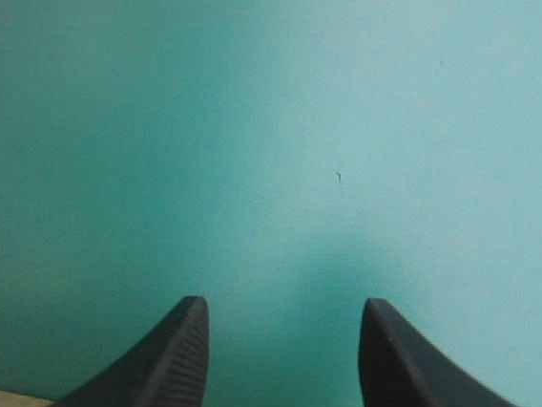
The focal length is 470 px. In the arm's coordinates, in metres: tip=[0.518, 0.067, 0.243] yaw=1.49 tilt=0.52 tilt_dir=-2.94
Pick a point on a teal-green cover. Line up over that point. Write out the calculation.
Teal-green cover: at (357, 143)
Going straight down, the gripper lands at: (320, 299)
Error right in the picture ≈ 0.022 m
Error up in the picture ≈ 0.092 m
Picture right, in the arm's axes = (cos(yaw), sin(yaw)) = (cos(1.49), sin(1.49)) = (0.081, 0.997)
Picture up, in the arm's axes = (-sin(yaw), cos(yaw)) = (-0.997, 0.081)
Move = error right * picture right + error up * picture up = 0.022 * (0.081, 0.997) + 0.092 * (-0.997, 0.081) = (-0.090, 0.029) m
Target = tip + move = (0.518, 0.067) + (-0.090, 0.029) = (0.428, 0.096) m
Distance to move = sqrt((-0.090)^2 + 0.029^2) = 0.095 m
Lined up before moving (within 0.02 m)? 0.095 >= 0.02, so no
